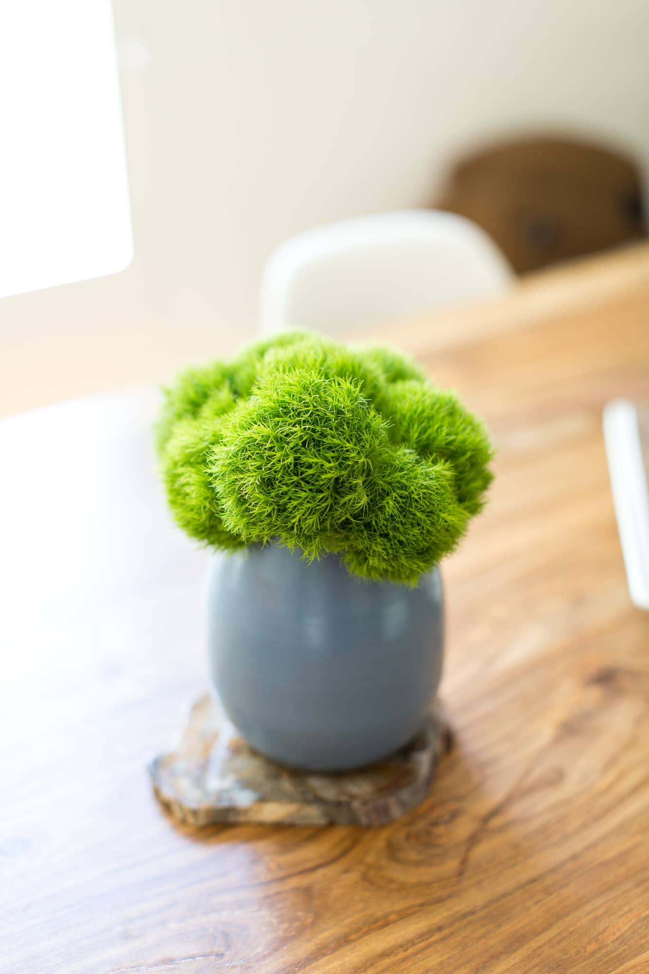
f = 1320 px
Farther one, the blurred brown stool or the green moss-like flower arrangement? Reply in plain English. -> The blurred brown stool is deeper.
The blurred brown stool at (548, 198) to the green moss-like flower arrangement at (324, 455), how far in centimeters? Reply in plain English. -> They're about 224.4 centimeters apart.
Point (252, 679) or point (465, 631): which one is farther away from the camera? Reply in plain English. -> Looks like point (465, 631).
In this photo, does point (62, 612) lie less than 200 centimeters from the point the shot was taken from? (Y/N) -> Y
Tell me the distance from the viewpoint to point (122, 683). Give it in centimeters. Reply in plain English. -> The depth is 102.3 centimeters.
